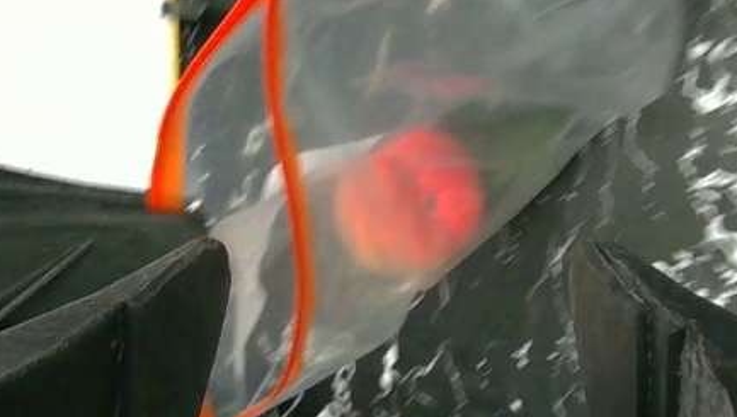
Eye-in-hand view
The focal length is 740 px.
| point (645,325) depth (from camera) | 9.8 cm |
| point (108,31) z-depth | 58.8 cm |
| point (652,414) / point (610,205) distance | 35.0 cm |
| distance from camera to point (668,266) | 41.1 cm |
